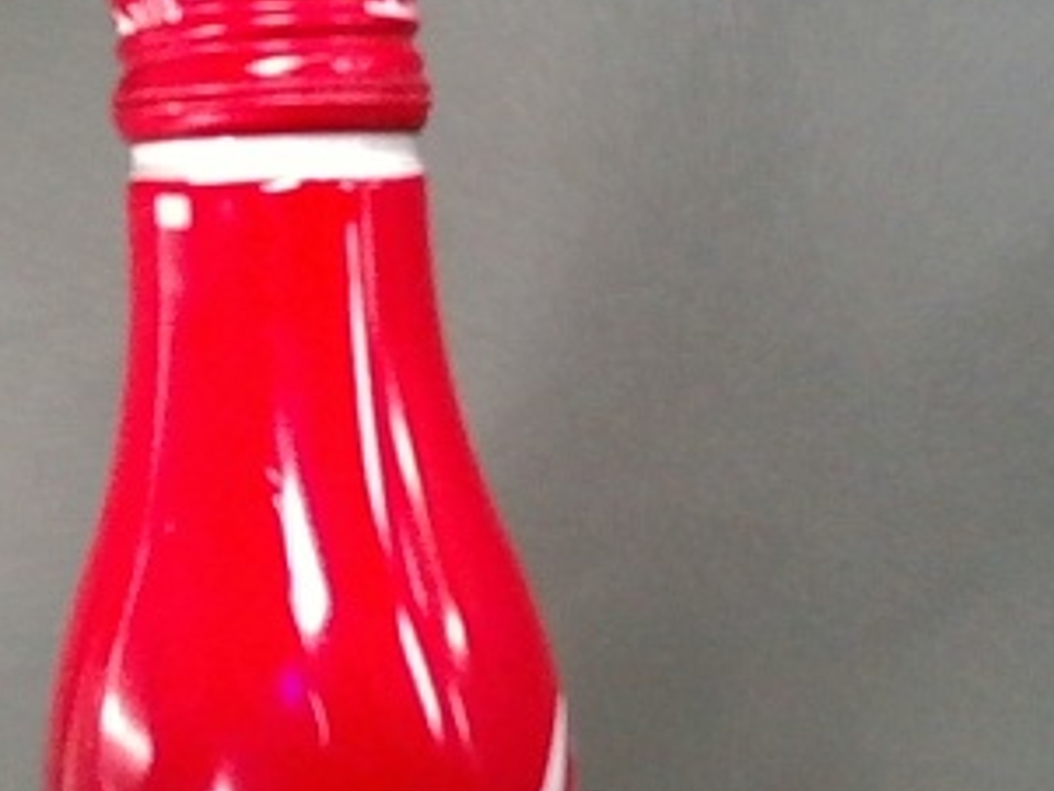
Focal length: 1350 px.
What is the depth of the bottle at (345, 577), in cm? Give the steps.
Actual size ≈ 3.9 cm
Edges: (85, 577), (523, 577)
Size in the image = 523 − 85 = 438 px
Distance from the camera = focal length × actual size / size in the image = 1350 × 3.9 / 438 = 12.0 cm
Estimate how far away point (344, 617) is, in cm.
11.3
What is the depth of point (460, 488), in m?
0.120
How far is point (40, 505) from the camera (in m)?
0.226
